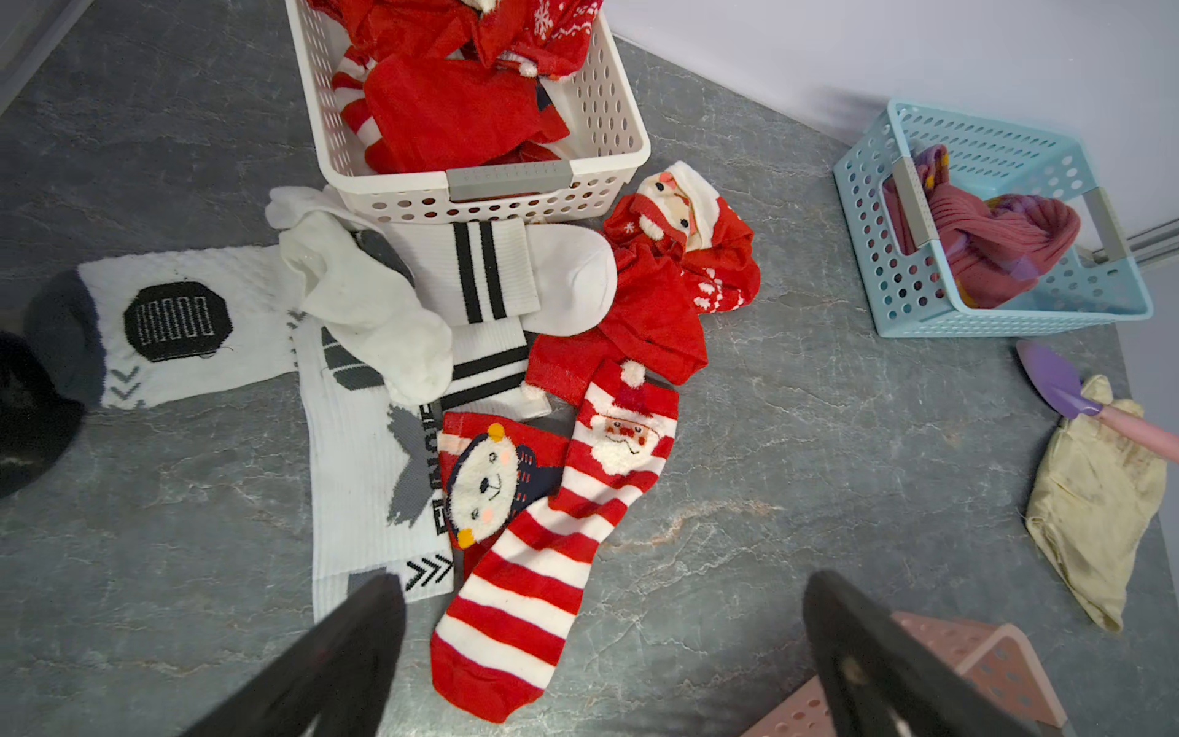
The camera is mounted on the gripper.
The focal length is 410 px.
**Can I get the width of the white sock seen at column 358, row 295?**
The breadth of the white sock seen at column 358, row 295 is about 5.5 centimeters.

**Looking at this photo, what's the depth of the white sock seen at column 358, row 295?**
Along the camera's viewing axis, the white sock seen at column 358, row 295 is 25.5 centimeters out.

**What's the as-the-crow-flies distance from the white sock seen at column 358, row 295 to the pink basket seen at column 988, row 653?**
The distance separating the white sock seen at column 358, row 295 and the pink basket seen at column 988, row 653 is roughly 47.1 centimeters.

